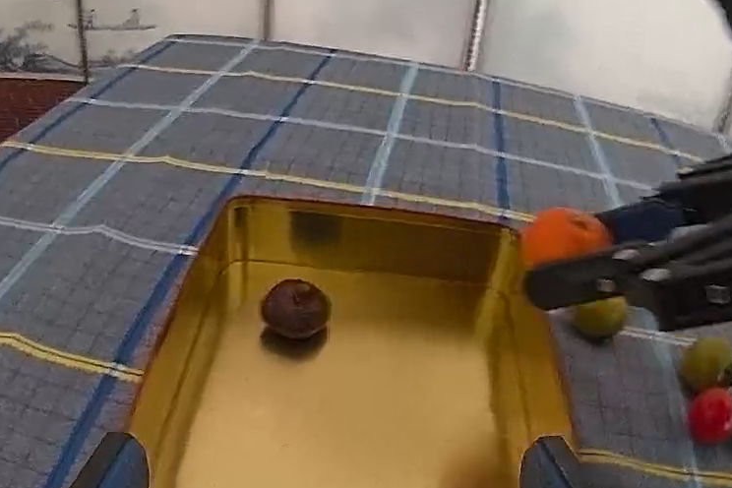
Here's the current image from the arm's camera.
### With image rows numbered from the top starting at zero, is the row number of the orange near (561, 232) smaller than that of the red tomato near (713, 410)?
yes

### Interpolating halfway from the orange near (561, 232) toward the dark brown wrinkled fruit near (292, 308), is the new point to the right or left of where you started?
left

### If this image were rotated 180 degrees, on which side of the red tomato near (713, 410) would the dark brown wrinkled fruit near (292, 308) be, right or left?
right

### If this photo were cropped to just its right half, would most of the red tomato near (713, 410) survive the crop?
yes

### If pixels are streamed from the bottom row upward, does the red tomato near (713, 410) arrive after the orange near (561, 232)?
no

